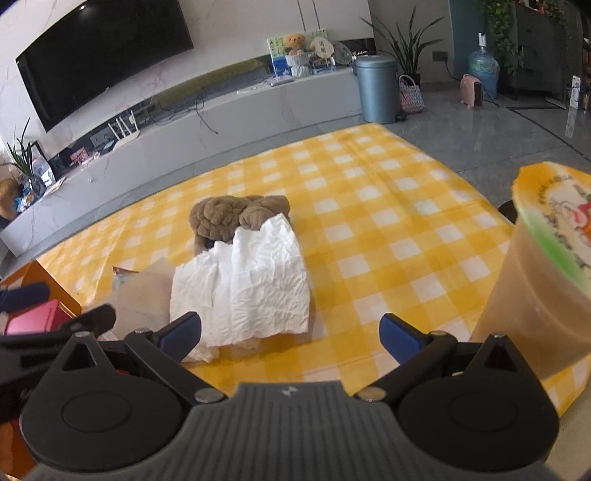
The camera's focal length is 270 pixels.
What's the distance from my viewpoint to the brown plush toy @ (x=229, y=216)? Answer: 0.312 m
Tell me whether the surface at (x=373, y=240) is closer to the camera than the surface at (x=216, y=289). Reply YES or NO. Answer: NO
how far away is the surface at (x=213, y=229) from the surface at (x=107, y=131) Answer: 1.780 m
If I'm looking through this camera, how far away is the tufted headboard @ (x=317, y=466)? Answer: No tufted headboard in view
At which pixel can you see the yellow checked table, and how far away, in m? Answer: (x=369, y=229), 0.311 m
